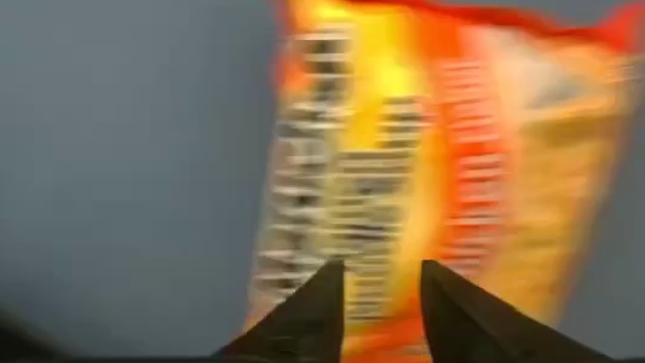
Along the gripper's axis, how far is the orange noodle packet ahead of the jaws?
1.2 cm.

Give the two-axis move, ignoring depth, that centers the gripper on the orange noodle packet.
Options: 0.9 cm to the right, 3.9 cm up | 0.9 cm to the right, 3.9 cm down
0.9 cm to the right, 3.9 cm up

